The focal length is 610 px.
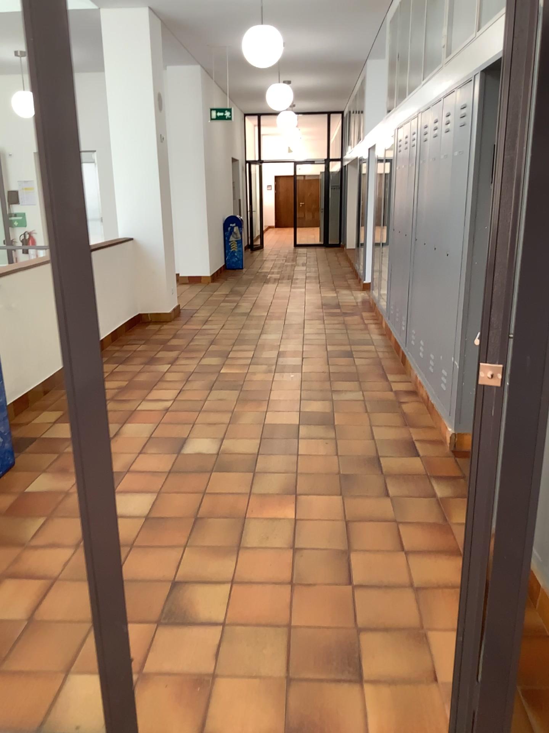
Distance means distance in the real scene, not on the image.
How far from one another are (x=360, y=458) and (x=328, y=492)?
48 cm

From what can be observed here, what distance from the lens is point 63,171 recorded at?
1287 mm

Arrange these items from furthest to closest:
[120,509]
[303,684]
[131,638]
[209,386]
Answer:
1. [209,386]
2. [120,509]
3. [131,638]
4. [303,684]

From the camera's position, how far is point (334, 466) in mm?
3555

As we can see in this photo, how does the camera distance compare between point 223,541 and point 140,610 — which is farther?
point 223,541

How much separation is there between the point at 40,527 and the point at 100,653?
1.59m

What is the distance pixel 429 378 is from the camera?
14.7 ft

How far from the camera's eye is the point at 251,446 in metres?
3.83

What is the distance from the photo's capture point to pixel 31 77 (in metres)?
1.20

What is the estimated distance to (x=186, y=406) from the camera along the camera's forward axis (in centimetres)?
453

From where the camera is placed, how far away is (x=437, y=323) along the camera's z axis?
4125 millimetres

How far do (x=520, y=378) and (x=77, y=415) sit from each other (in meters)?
0.99

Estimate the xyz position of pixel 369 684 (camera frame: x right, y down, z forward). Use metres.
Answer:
(0.31, 1.07, 1.99)

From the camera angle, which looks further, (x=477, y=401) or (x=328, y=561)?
(x=328, y=561)

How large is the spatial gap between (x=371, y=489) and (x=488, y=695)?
5.50ft

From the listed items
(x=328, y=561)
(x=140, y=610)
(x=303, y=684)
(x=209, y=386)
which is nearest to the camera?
(x=303, y=684)

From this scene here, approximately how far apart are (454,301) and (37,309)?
314 cm

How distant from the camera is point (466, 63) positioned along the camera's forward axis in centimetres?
344

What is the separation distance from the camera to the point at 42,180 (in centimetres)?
127

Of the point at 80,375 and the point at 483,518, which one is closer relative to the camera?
the point at 80,375

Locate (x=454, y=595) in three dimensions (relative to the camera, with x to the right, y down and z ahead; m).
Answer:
(0.71, 0.93, 2.40)

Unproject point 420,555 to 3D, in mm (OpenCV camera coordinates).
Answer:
(646, 865, 2672)

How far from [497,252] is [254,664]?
5.19ft
